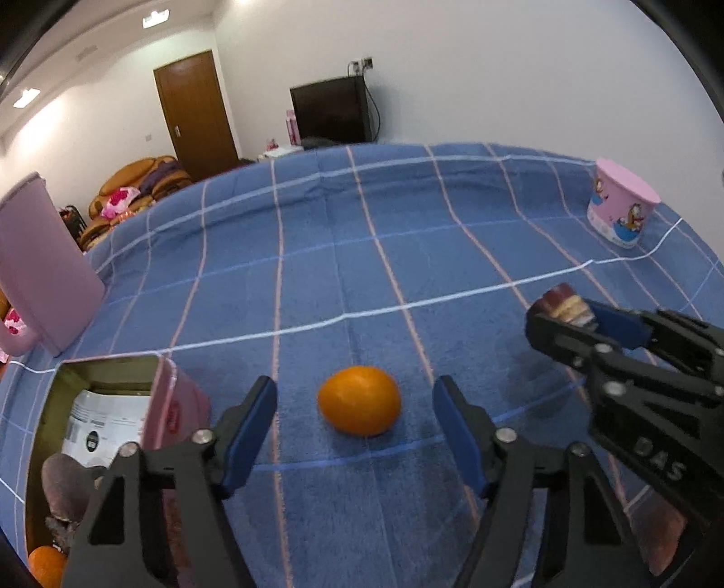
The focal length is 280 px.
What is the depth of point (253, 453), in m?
0.080
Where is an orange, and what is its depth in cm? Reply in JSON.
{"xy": [360, 400], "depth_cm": 11.8}
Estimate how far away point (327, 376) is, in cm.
15.6
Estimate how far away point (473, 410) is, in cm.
8.3
